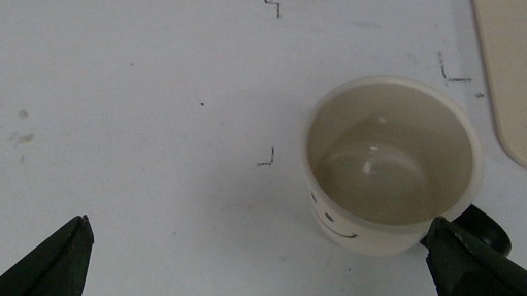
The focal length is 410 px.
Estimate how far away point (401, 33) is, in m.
0.36
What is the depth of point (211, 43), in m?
0.41
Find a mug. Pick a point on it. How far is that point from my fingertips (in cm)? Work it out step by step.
Where the fingertips would meet: pixel (249, 219), depth ≈ 10.2 cm
Mug: pixel (393, 158), depth ≈ 31.3 cm
Ahead = object depth − fingertip depth = 31.3 − 10.2 = 21.1 cm
Right of the fingertips ≈ 12.8 cm
Down from the fingertips ≈ -0.2 cm
Total distance = √(ahead² + right² + down²) = √(21.1² + 12.8² + (-0.2)²) = 24.7 cm
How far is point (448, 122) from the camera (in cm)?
24.3
